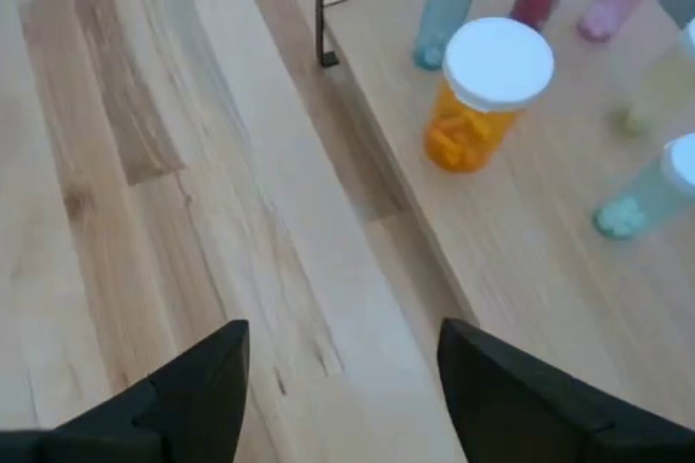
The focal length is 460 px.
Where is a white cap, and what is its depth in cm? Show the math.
Location: (499, 59)
Endpoints: (443, 64), (553, 64)
Span in the image = 553 − 443 = 110 px
Real span ≈ 4.6 cm
Distance = focal length × real span ÷ span in the image = 460 × 4.6 ÷ 110 = 19.2 cm
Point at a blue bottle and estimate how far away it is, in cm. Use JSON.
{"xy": [429, 59], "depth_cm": 27.2}
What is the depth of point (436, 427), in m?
0.26
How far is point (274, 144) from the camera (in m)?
0.32
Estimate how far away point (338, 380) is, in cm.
26.5
